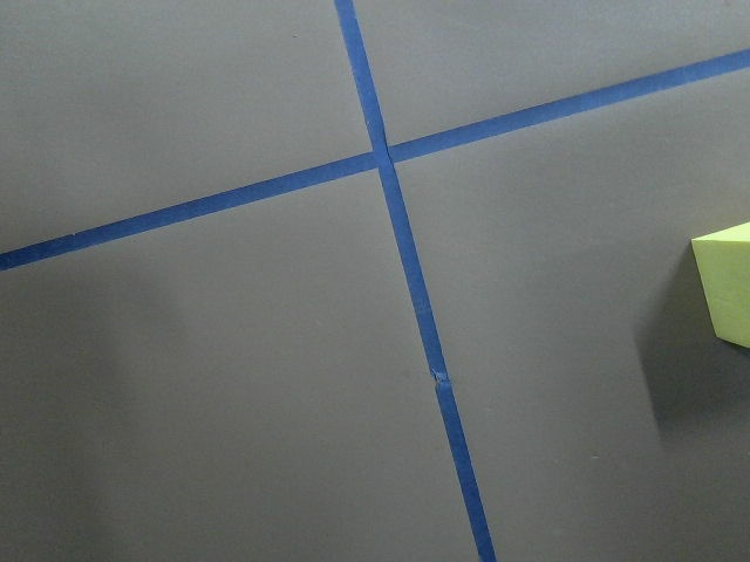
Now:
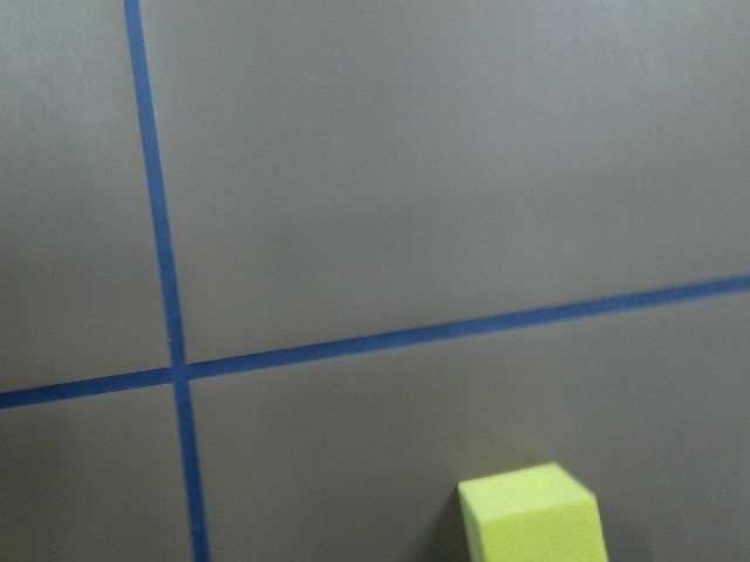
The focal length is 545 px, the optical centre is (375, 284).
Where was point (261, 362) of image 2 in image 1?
[469, 134]
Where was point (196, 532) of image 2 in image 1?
[421, 316]
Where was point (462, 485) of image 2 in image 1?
[695, 239]
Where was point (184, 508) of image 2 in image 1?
[406, 294]
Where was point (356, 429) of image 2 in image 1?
[578, 194]
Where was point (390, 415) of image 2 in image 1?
[614, 176]
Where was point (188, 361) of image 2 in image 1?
[390, 143]
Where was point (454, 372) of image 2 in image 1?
[680, 122]
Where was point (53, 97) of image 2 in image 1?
out of view
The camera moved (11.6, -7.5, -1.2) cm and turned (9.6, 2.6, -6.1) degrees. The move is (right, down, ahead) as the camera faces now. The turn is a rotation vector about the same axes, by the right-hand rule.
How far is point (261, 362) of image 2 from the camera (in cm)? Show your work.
In image 1: (469, 134)
Lens distortion: small
Without the rotation = (469, 134) rotated by (-9.6, -2.6, 6.1) degrees = (451, 238)
Parallax in x = 451 − 261 = 190 px
Pixels from centre = 451 − 375 = 76 px
Depth = (focal length × move right − pixels from centre × move ahead) / parallax = (545 × 11.6 − 76 × (-1.2)) / 190 = (6322 − (-91.2)) / 190 = 6413.2 / 190 = 33.8 cm
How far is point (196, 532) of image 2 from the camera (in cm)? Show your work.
In image 1: (421, 316)
Lens distortion: small
Without the rotation = (421, 316) rotated by (-9.6, -2.6, 6.1) degrees = (388, 413)
Parallax in x = 388 − 196 = 192 px
Pixels from centre = 388 − 375 = 13 px
Depth = (focal length × move right − pixels from centre × move ahead) / parallax = (545 × 11.6 − 13 × (-1.2)) / 192 = (6322 − (-15.6)) / 192 = 6337.6 / 192 = 33.0 cm
